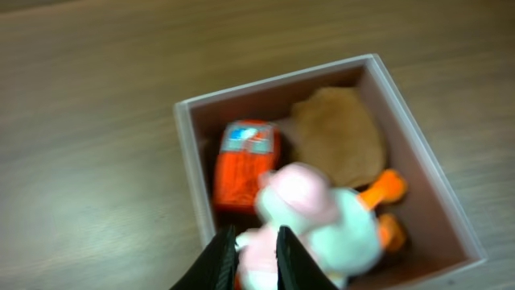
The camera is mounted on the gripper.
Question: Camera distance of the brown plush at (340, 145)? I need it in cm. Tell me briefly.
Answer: 22.7cm from the camera.

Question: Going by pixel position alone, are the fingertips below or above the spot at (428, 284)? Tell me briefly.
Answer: The fingertips appear above the spot at (428, 284) in the image.

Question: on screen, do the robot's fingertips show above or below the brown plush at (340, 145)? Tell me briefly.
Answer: In the image, the robot's fingertips are below the brown plush at (340, 145).

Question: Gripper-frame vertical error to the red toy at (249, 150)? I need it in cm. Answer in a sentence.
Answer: The gripper's vertical error to the red toy at (249, 150), expressed in its own frame, is 3.4cm down.

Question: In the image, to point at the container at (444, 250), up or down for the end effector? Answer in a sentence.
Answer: That's a move down.

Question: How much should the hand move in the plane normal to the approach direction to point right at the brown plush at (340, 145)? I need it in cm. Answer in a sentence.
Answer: It's 7.2cm to the right and 2.8cm down in the gripper's frame.

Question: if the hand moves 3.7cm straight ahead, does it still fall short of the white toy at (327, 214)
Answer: yes

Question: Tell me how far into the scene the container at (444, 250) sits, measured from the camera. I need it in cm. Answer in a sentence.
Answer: Its depth is about 21.5cm.

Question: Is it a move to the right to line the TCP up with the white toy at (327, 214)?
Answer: yes

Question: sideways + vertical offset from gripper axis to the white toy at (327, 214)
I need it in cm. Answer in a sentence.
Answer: Aligning the claw with the white toy at (327, 214) in the gripper's frame takes 5.5cm to the right and 6.6cm down.

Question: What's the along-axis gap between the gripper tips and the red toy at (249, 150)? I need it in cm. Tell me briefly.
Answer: Estimated 13.6cm.

